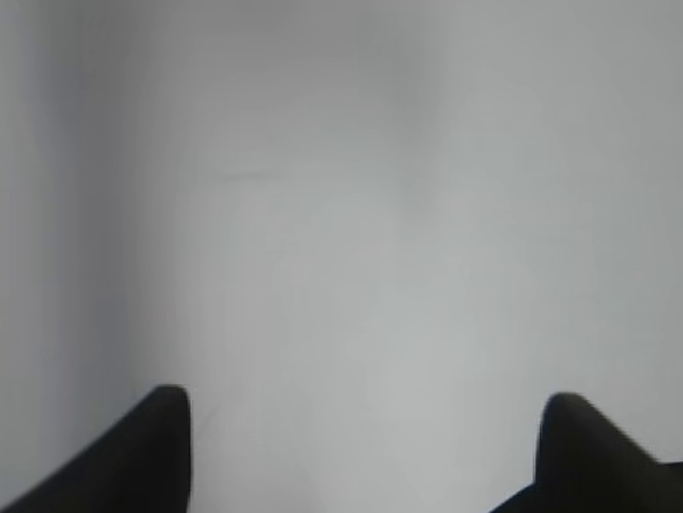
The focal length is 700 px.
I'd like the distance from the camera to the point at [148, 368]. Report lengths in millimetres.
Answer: 337
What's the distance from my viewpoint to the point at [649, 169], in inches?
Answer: 12.5
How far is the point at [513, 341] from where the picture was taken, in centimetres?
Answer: 33.4
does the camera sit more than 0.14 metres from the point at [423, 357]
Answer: Yes.
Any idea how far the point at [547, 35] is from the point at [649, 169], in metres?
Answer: 0.077
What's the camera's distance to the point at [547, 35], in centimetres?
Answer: 30.8
